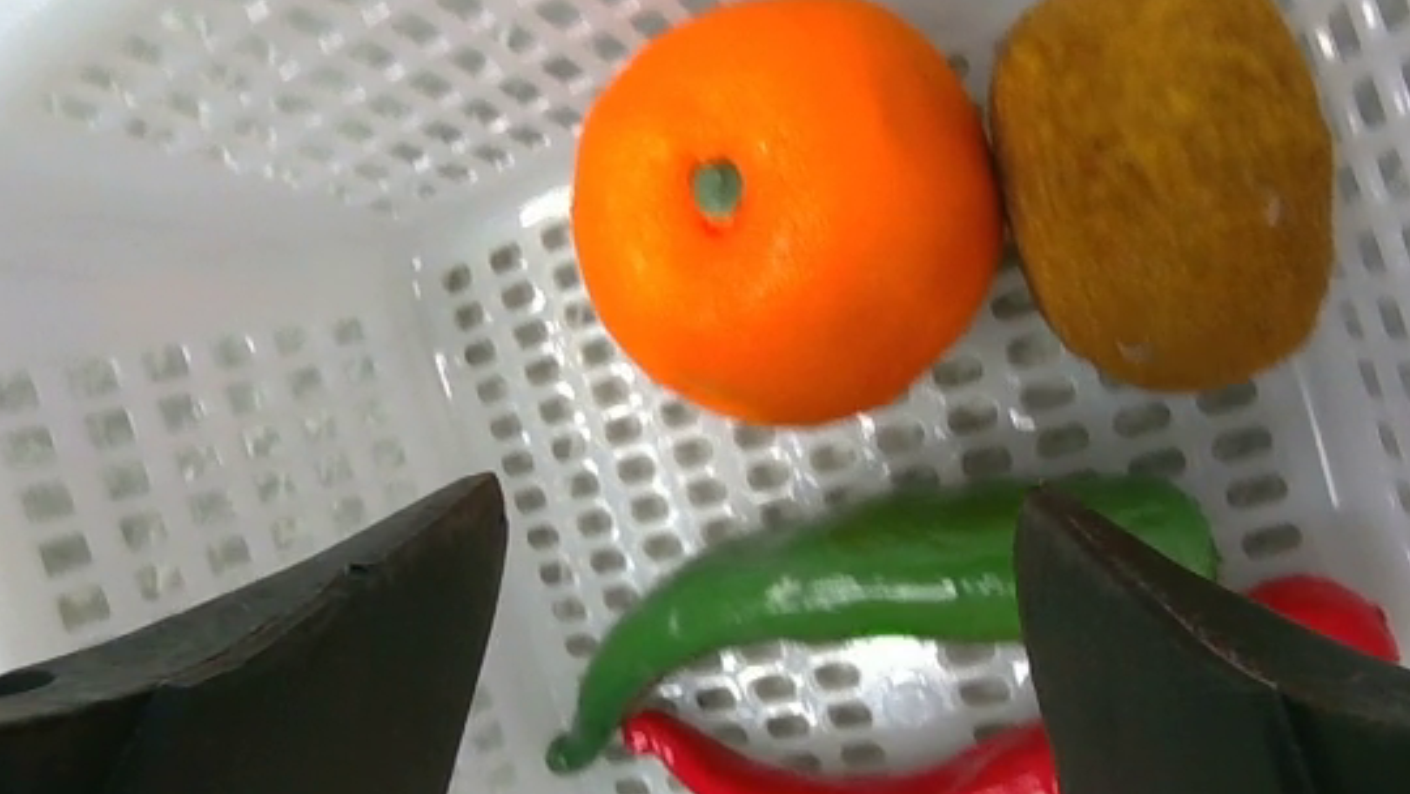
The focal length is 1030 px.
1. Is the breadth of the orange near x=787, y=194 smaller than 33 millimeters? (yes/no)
No.
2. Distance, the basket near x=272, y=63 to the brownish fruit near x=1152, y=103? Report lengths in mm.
145
